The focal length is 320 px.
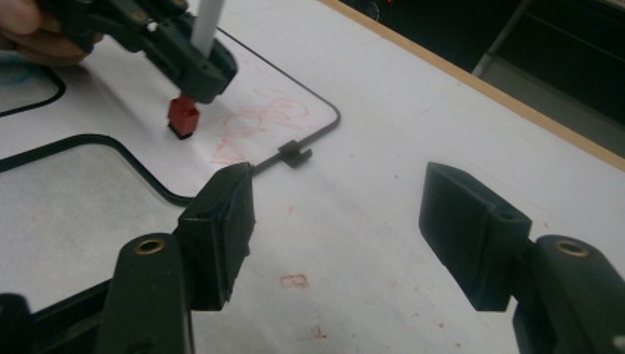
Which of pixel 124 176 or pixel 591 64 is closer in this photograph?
pixel 124 176

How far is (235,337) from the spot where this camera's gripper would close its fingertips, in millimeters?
80

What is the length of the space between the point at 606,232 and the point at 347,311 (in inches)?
9.54

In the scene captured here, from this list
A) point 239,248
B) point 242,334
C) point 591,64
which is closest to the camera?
point 239,248

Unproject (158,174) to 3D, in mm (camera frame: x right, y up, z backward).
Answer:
(-89, 2, -185)

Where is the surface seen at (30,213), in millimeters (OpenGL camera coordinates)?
(-137, -17, -155)

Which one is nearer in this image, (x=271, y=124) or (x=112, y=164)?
(x=112, y=164)

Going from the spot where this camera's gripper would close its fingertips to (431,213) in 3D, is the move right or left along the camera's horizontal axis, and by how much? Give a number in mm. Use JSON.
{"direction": "right", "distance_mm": 27}

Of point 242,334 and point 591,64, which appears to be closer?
point 242,334

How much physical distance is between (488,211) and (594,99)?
1.672 m

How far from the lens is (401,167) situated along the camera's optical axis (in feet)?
0.822

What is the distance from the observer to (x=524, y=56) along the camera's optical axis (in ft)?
4.497

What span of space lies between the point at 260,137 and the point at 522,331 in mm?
189

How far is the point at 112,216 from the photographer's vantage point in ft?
0.540

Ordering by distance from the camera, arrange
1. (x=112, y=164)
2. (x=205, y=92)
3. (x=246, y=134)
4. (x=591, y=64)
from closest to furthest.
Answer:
1. (x=205, y=92)
2. (x=112, y=164)
3. (x=246, y=134)
4. (x=591, y=64)

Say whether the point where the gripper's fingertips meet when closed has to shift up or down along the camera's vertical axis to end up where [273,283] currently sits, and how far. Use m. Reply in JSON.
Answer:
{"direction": "down", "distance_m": 0.045}

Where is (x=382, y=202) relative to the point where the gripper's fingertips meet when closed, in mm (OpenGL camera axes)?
(40, -9, -106)

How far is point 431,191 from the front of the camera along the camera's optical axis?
0.317ft

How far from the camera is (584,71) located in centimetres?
126.9

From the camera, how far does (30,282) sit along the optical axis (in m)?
0.136

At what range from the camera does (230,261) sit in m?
0.080

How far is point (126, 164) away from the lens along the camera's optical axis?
18.8 centimetres

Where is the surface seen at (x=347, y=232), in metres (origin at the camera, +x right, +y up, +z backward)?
(0.022, -0.033, -0.194)

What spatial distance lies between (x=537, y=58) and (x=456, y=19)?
0.405 m

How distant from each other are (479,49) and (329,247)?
163.6cm

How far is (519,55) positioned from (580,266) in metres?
1.664

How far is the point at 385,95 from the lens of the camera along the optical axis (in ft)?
1.062
